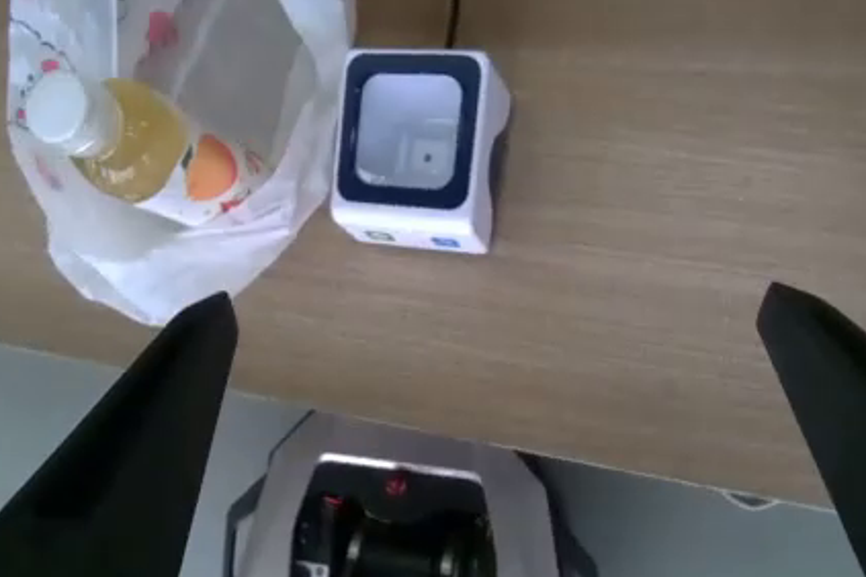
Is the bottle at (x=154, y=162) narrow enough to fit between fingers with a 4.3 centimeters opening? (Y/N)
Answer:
N
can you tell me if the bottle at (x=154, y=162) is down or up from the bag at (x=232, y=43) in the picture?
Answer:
down
